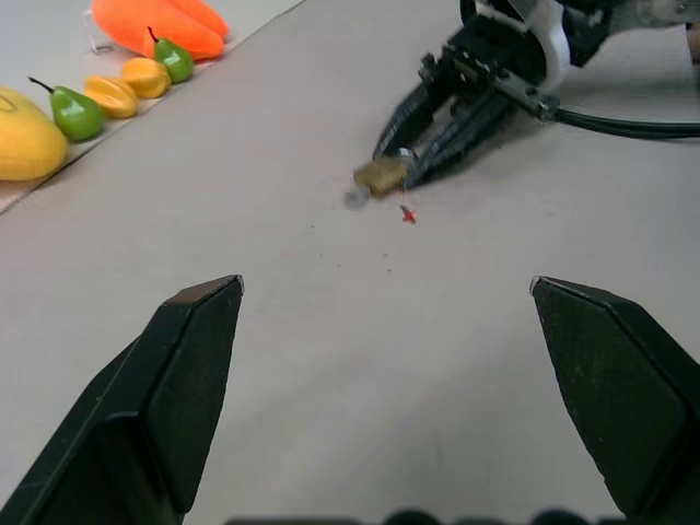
3D distance between the padlock seen at (382, 174) and the spot at pixel (100, 57)	305 mm
the padlock seen at (382, 174) depth	247 mm
less depth (the spot at pixel (528, 93) vs the spot at pixel (100, 57))	the spot at pixel (528, 93)
camera proximity the spot at pixel (654, 399) vs the spot at pixel (265, 225)	the spot at pixel (654, 399)
